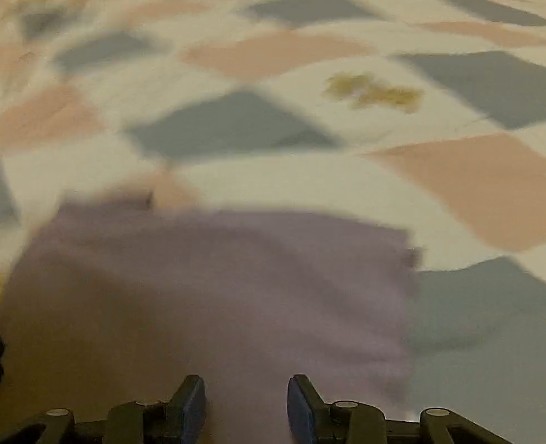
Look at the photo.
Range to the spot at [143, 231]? 24.8 centimetres.
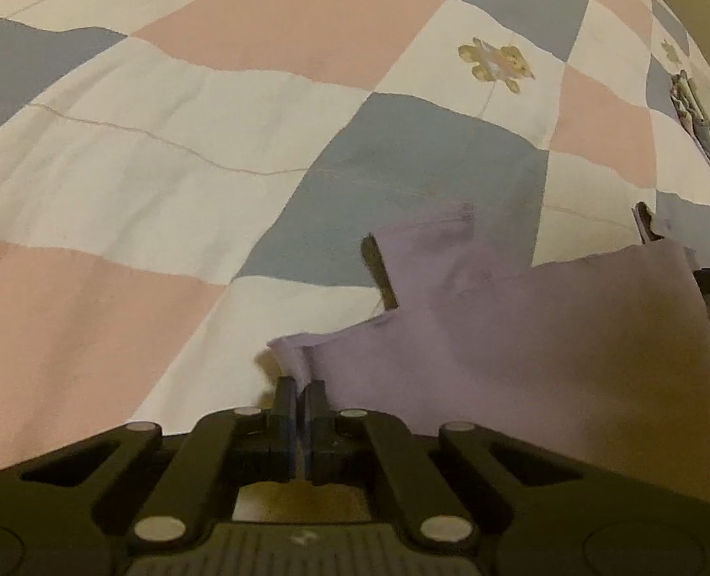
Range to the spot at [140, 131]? 19.0 centimetres.
